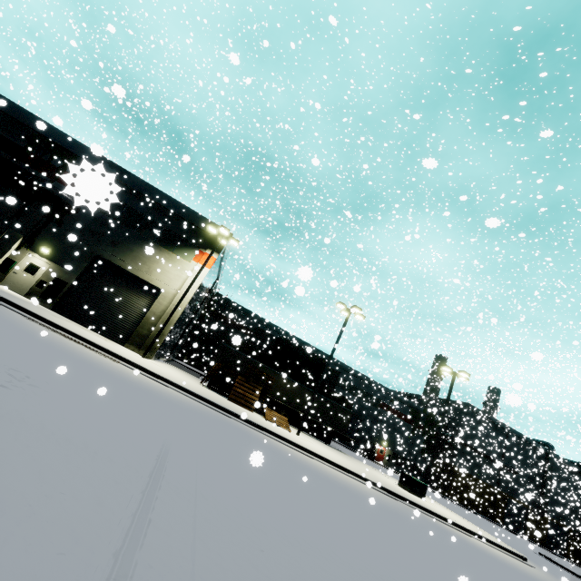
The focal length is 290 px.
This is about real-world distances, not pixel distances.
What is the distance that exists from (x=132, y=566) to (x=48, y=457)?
1.81 m

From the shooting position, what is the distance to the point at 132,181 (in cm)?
2164

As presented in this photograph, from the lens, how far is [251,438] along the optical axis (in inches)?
452

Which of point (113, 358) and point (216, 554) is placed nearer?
point (216, 554)

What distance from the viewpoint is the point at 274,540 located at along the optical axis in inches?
170

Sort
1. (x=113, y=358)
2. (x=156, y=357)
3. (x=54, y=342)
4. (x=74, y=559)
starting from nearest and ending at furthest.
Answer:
(x=74, y=559) < (x=54, y=342) < (x=113, y=358) < (x=156, y=357)

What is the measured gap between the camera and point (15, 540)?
2.23 m

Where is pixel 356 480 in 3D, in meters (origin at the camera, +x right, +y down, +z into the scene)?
(3.42, 9.87, 15.08)

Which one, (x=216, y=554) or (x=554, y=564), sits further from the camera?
(x=554, y=564)

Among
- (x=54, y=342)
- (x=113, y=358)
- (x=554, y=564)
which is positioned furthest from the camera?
(x=554, y=564)

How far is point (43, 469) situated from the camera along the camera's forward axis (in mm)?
3223

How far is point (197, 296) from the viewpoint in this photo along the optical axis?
2581 centimetres

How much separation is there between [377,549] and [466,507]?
179 ft

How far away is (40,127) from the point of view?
6168 mm

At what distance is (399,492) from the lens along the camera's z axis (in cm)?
1738

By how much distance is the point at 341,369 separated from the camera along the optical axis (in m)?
46.9

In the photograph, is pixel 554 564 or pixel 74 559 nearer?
pixel 74 559

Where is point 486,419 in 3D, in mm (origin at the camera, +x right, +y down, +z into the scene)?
(35861, 23713, 53250)

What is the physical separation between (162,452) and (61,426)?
1.77m

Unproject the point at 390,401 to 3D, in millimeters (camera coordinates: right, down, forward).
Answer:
(16607, 18411, 48094)

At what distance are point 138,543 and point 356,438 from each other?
4841 cm

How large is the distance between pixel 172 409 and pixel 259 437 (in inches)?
195

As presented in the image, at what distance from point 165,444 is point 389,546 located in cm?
590
